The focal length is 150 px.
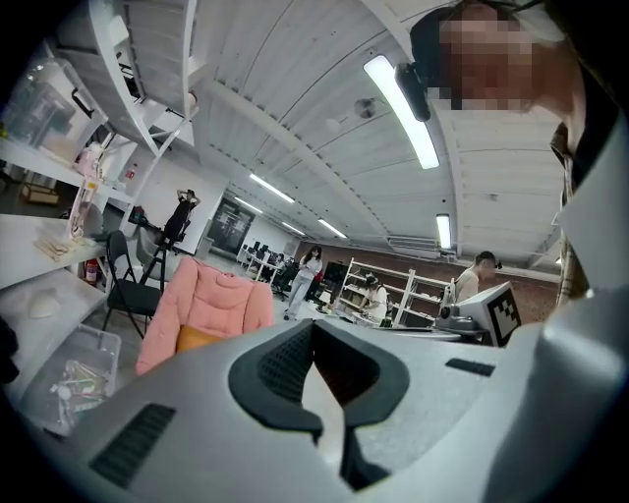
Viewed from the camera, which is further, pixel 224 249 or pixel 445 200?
pixel 224 249

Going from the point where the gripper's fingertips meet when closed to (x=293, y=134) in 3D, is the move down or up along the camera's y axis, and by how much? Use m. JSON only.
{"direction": "up", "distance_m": 1.851}

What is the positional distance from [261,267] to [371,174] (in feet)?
12.493

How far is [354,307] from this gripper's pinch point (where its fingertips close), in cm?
473.1

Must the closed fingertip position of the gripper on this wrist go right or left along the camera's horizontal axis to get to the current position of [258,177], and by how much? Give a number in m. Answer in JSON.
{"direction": "left", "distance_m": 1.178}

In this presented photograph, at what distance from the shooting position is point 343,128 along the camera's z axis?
161.5cm

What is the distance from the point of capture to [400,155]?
1.651 m

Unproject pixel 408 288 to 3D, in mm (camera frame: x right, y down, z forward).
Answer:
(2383, 995, 3261)

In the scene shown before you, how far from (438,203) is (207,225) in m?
5.899

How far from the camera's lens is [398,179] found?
2078 mm

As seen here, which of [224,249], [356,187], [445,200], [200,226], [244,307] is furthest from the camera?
[224,249]

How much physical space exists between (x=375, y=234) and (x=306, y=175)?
275.9 centimetres

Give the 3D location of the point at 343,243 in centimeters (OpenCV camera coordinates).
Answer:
(115.9, -20.1, 548.5)

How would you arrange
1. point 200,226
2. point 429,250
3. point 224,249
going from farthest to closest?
1. point 224,249
2. point 200,226
3. point 429,250

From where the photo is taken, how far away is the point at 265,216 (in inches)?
205.59

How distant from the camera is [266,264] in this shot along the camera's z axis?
4447 millimetres

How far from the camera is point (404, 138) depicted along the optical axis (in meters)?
1.376

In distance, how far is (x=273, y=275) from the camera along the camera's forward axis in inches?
183.32

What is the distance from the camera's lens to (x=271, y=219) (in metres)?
5.343

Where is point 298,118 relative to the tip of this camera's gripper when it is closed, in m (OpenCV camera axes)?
(-0.206, -1.873, 1.568)

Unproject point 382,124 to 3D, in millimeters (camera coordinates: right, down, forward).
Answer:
(819, -1451, 1335)

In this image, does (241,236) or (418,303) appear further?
(241,236)

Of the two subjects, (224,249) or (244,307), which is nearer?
(244,307)

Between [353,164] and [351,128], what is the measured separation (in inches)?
26.72

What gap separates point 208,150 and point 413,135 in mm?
4385

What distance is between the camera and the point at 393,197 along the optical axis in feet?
8.447

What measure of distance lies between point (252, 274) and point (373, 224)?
4.216 metres
